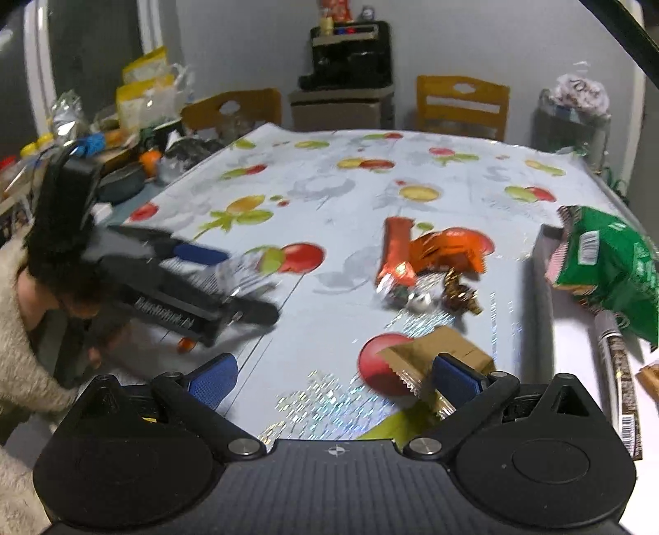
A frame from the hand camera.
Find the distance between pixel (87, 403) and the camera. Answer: 6.1 centimetres
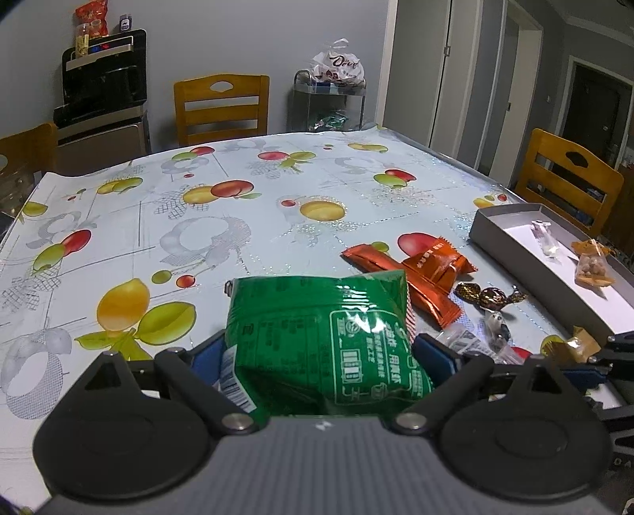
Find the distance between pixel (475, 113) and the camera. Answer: 204.7 centimetres
